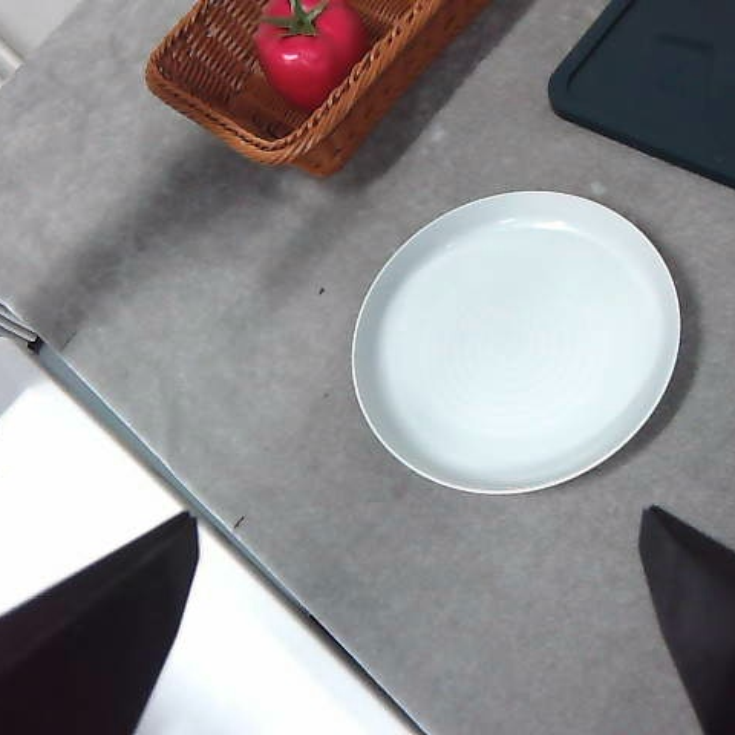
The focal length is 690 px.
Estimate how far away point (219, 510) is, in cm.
42.5
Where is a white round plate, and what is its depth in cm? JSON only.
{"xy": [518, 336], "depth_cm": 39.9}
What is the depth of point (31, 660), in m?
0.078
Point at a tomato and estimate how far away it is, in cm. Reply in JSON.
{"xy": [310, 42], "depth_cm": 45.7}
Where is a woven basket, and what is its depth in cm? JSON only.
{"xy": [204, 69], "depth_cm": 55.5}
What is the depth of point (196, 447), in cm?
45.0
